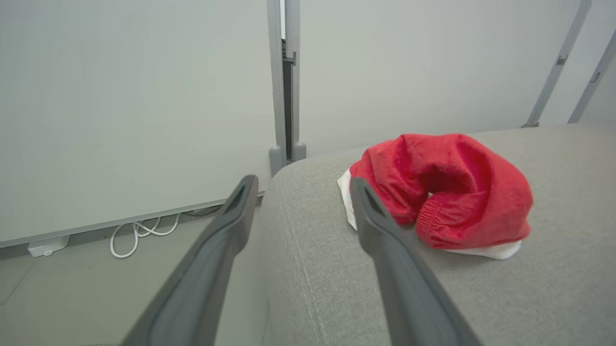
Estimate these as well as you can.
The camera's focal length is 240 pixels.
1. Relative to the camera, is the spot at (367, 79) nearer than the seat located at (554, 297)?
no
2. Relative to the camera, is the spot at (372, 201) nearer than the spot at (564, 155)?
yes
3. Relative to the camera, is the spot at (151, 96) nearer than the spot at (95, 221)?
yes
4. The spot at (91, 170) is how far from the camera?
0.58 m
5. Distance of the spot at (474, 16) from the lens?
0.67 m
